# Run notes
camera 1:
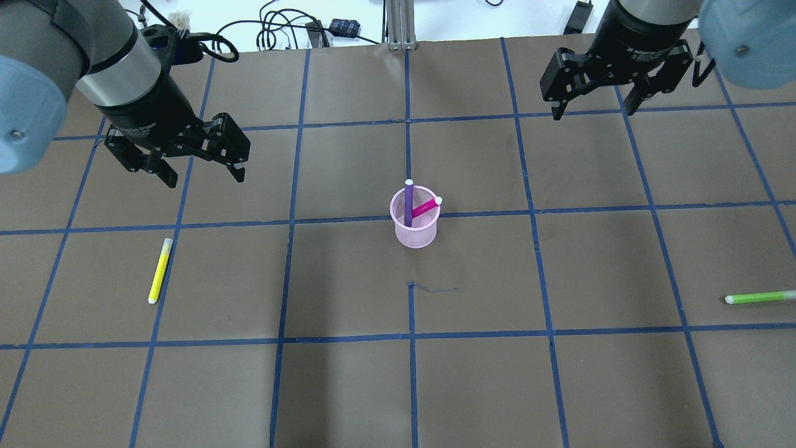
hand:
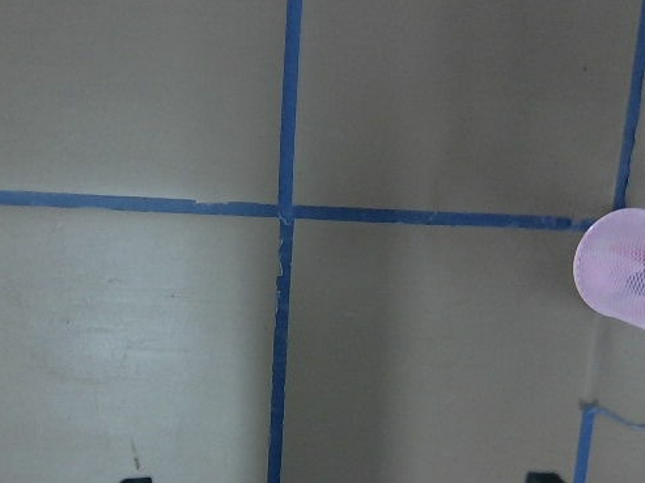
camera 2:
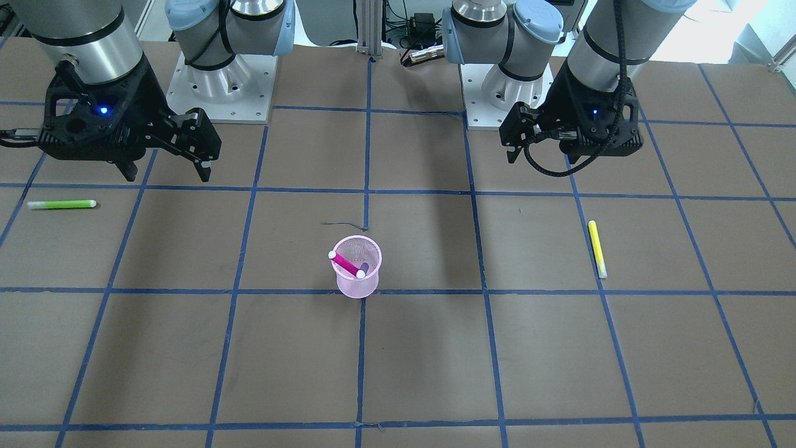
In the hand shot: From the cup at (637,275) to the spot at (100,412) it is 39.1 centimeters.
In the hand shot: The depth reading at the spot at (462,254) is 45.7 centimeters.
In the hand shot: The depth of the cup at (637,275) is 39.6 centimeters.
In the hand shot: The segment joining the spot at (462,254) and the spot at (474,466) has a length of 17.5 centimeters.
